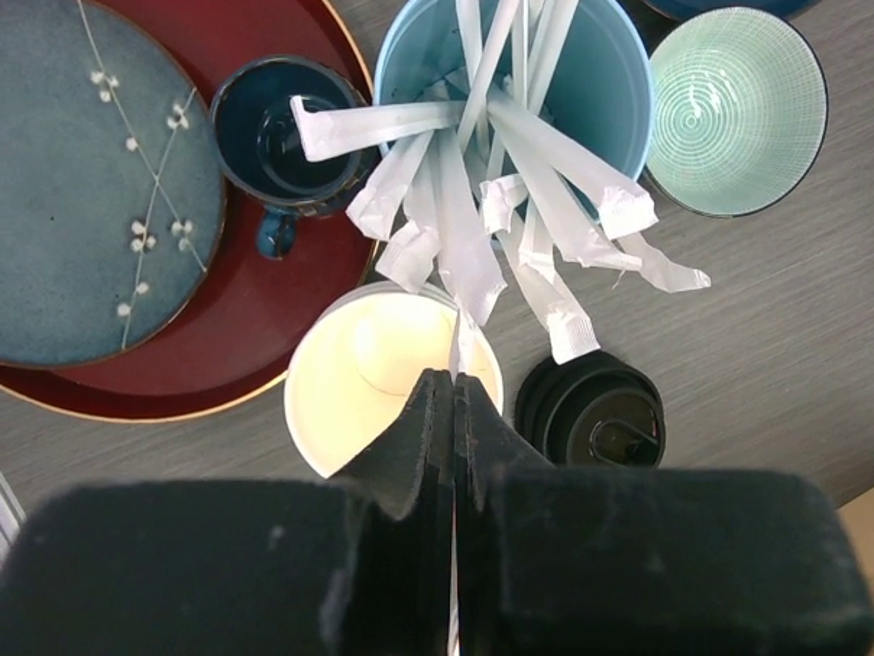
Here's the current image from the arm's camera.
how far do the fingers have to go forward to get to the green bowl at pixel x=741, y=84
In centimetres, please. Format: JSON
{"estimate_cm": 23.3}
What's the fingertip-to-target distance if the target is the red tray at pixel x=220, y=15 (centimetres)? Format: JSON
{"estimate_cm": 30.5}
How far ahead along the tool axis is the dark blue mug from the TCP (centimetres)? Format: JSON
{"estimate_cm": 20.2}
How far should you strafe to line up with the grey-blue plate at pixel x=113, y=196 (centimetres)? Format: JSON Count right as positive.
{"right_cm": -20.4}
